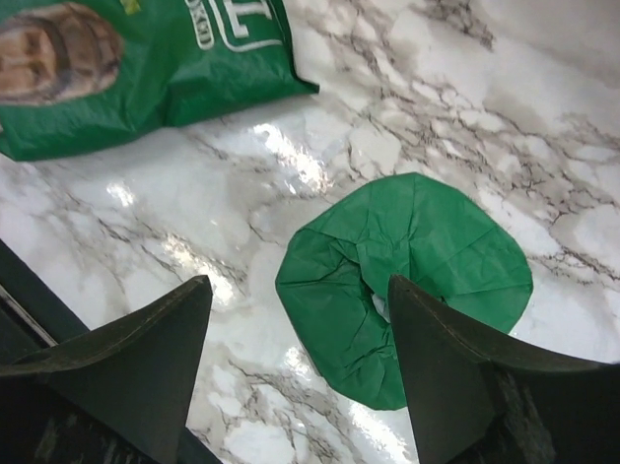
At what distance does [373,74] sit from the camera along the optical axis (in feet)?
0.981

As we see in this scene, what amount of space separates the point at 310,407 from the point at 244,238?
13.9 cm

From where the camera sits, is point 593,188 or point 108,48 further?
point 593,188

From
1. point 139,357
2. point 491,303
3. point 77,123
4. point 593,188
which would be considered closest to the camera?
point 139,357

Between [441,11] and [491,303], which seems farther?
[441,11]

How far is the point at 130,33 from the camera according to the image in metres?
0.266

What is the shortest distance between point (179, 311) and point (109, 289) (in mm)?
225

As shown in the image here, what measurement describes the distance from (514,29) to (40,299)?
16.84 inches

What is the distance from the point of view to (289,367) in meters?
0.297

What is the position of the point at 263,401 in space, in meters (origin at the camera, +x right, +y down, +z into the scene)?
(-0.036, 0.131, 0.298)

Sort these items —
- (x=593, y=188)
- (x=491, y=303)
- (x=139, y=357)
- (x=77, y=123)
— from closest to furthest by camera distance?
(x=139, y=357)
(x=491, y=303)
(x=77, y=123)
(x=593, y=188)

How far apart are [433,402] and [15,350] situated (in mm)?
338

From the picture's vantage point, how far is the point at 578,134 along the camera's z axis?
29.3 cm

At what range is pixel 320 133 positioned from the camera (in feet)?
0.983

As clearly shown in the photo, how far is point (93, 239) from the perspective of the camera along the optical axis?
0.305 metres

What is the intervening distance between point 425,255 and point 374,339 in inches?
1.83

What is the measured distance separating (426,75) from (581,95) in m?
0.120

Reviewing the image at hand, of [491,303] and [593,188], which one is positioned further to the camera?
[593,188]

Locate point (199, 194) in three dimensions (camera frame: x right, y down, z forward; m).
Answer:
(-0.086, -0.029, 0.302)

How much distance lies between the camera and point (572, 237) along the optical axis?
291mm

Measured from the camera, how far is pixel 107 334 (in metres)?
0.090

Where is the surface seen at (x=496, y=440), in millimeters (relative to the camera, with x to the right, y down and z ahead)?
(31, 35, 64)

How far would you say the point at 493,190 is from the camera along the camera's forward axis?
0.294m
